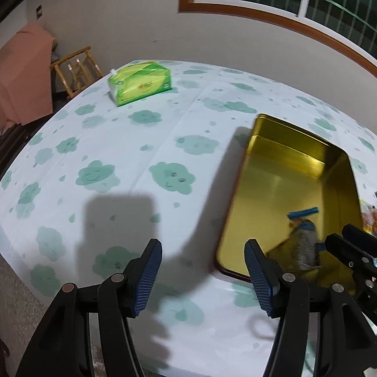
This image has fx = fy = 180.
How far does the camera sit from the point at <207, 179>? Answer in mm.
234 mm
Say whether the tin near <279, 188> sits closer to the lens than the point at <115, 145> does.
yes
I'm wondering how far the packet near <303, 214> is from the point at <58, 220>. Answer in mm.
331 mm
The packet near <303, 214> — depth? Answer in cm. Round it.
19 cm
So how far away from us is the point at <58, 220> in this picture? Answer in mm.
202 mm
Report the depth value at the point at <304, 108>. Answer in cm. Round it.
37 cm
